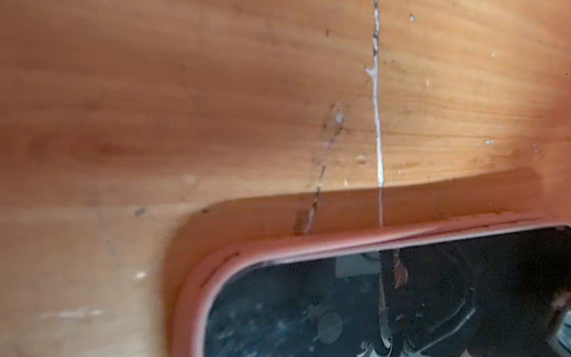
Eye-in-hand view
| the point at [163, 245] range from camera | 102 mm |
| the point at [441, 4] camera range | 137 mm |
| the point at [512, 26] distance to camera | 160 mm |
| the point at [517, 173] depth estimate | 174 mm |
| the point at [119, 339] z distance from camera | 100 mm |
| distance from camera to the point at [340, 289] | 117 mm |
